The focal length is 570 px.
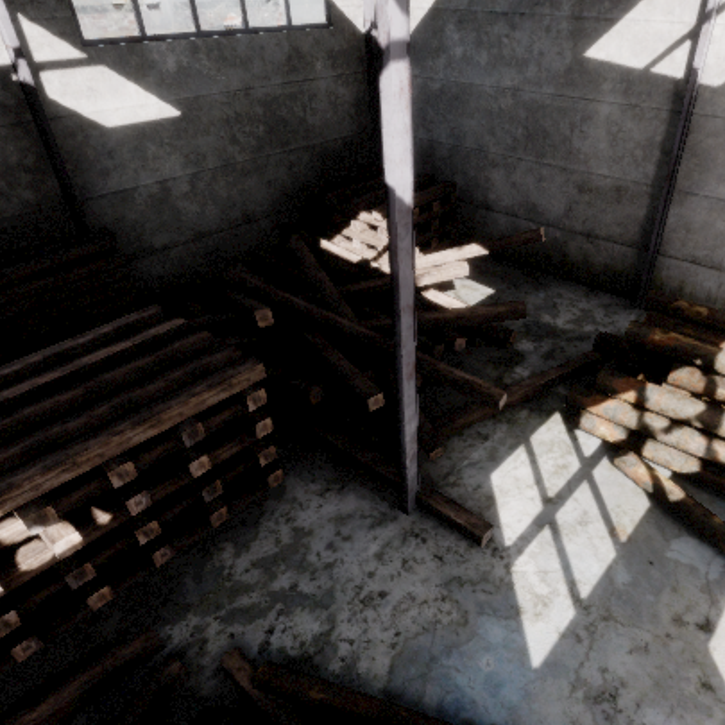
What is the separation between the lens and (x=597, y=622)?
6.00m

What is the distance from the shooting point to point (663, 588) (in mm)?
6255

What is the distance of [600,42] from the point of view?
10.8 m

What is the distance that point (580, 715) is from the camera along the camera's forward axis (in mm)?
5188

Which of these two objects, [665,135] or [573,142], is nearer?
[665,135]

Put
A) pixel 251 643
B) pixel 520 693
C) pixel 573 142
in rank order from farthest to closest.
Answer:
pixel 573 142 > pixel 251 643 > pixel 520 693

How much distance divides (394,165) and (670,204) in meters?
8.33

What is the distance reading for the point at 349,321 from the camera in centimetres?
922

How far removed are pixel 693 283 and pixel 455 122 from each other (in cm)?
667

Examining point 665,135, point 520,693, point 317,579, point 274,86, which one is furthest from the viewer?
point 274,86

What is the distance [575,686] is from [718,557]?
8.89ft

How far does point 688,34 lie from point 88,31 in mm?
17730

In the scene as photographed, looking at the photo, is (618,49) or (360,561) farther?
(618,49)

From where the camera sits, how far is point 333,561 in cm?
713

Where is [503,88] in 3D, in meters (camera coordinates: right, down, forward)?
(3.16, -5.89, 12.69)

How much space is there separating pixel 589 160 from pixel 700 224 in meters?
2.66

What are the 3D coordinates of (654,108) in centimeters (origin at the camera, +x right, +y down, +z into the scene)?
(554, -476, 1056)

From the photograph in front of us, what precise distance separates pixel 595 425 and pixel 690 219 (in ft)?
17.6

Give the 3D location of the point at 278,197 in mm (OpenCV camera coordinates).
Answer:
(-1866, -3833, 14470)

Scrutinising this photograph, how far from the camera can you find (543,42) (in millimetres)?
11658

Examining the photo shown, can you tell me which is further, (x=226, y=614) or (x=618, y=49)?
(x=618, y=49)

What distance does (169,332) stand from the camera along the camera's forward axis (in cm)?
824

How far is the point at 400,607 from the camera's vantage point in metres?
6.46
